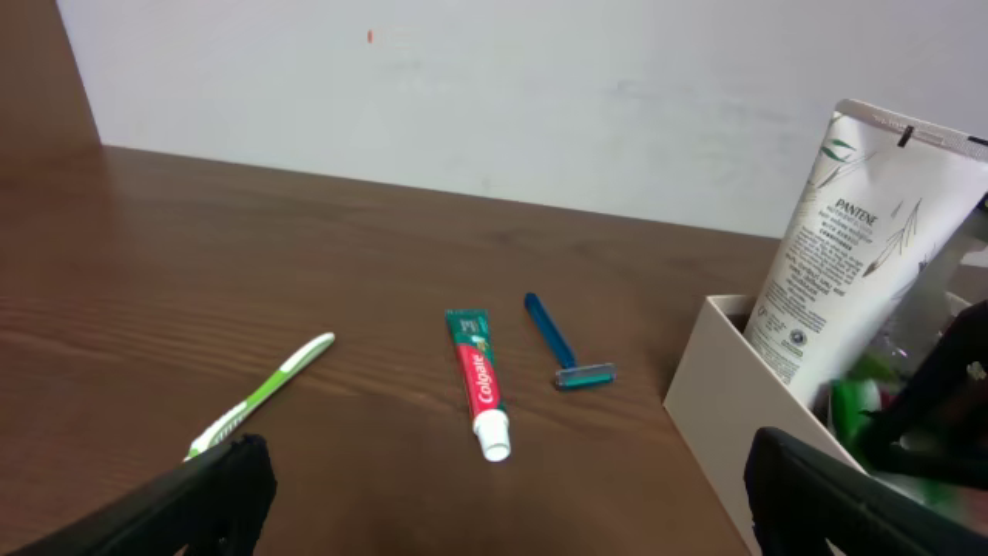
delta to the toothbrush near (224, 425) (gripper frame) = 6.2 inches left, 5.2 inches down, 6.0 inches forward.
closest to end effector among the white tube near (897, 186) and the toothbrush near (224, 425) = The white tube.
